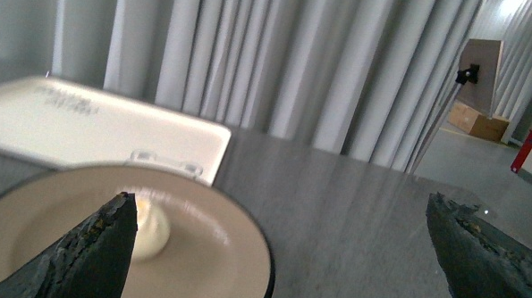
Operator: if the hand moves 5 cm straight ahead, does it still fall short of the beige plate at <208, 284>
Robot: yes
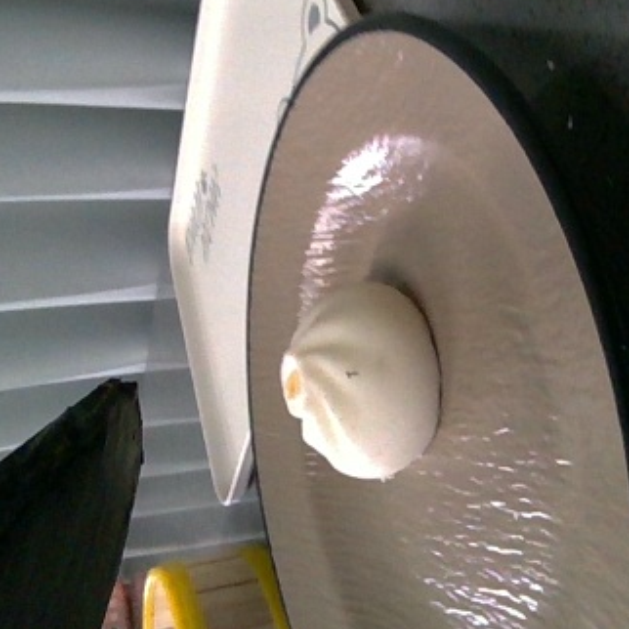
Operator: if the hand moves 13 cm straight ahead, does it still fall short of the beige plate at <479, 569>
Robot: no
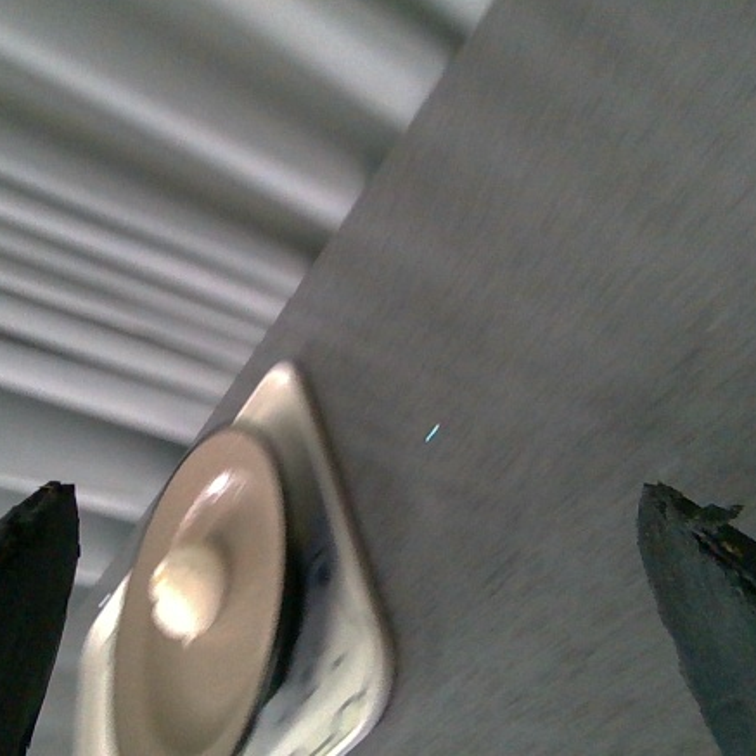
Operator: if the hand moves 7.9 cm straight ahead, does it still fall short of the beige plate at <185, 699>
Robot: yes
